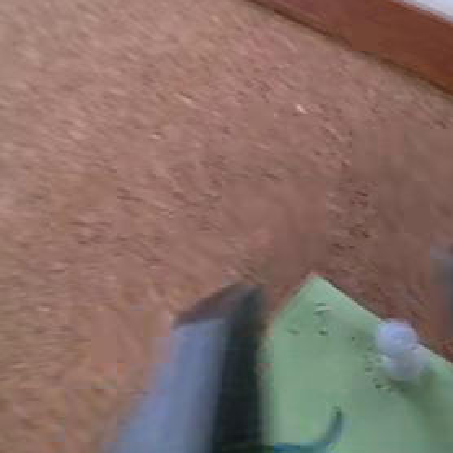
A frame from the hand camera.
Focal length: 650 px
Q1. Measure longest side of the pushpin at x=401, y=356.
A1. roughly 1.2 cm

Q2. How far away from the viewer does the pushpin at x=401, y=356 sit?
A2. roughly 11.9 cm

